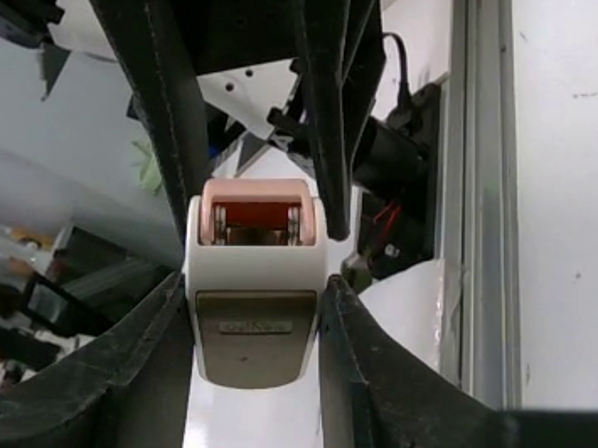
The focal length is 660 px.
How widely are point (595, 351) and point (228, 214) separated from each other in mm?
307

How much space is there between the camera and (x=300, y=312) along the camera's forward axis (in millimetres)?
137

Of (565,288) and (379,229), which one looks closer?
(565,288)

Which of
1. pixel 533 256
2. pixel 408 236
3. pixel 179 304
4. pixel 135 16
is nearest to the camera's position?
pixel 179 304

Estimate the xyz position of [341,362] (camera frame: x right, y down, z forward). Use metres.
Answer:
(0.006, 0.020, 0.099)

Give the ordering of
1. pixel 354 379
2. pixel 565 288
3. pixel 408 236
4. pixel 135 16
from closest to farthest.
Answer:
1. pixel 354 379
2. pixel 135 16
3. pixel 565 288
4. pixel 408 236

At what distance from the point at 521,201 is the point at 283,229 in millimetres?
374

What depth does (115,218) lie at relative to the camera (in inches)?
120.79

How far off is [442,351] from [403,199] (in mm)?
161

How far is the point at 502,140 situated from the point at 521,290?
0.140 meters

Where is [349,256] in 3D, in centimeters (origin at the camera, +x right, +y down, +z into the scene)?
(4.8, 3.1, 64.2)

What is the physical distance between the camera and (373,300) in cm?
56.8

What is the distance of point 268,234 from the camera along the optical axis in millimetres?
147

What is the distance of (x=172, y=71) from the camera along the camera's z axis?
6.89 inches

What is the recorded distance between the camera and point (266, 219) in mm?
146

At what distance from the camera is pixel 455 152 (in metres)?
0.575

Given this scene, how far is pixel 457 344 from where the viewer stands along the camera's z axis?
18.86 inches

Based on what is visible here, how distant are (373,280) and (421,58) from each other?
0.252 m

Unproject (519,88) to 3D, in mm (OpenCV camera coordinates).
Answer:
(180, -111, 541)

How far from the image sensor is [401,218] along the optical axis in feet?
1.919

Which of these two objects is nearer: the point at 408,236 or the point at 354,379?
the point at 354,379

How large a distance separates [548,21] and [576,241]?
0.719 ft

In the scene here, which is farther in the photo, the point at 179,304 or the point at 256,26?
the point at 256,26
